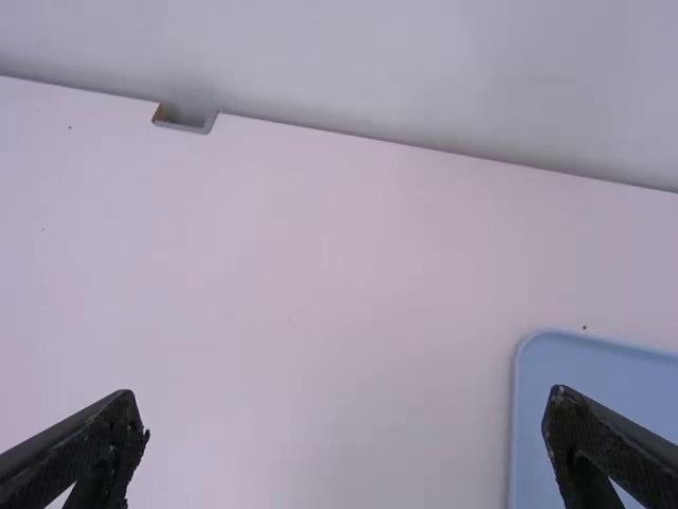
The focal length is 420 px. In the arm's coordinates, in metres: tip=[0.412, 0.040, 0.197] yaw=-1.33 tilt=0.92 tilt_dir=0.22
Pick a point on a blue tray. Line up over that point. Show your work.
Blue tray: pixel (629, 379)
Going straight down, the gripper lands at: (335, 450)
Offset right in the image ~ 0.237 m
Offset up in the image ~ 0.052 m
Image right, in the arm's axes = (cos(yaw), sin(yaw)) = (cos(-1.33), sin(-1.33)) = (0.238, -0.971)
Image up, in the arm's axes = (-sin(yaw), cos(yaw)) = (0.971, 0.238)
Move = offset right * image right + offset up * image up = 0.237 * (0.238, -0.971) + 0.052 * (0.971, 0.238) = (0.107, -0.218) m
Goal = tip + move = (0.412, 0.040) + (0.107, -0.218) = (0.519, -0.178) m
Length of the move = sqrt(0.107**2 + (-0.218)**2) = 0.243 m
Lined up before moving (within 0.02 m)? 0.243 >= 0.02, so no
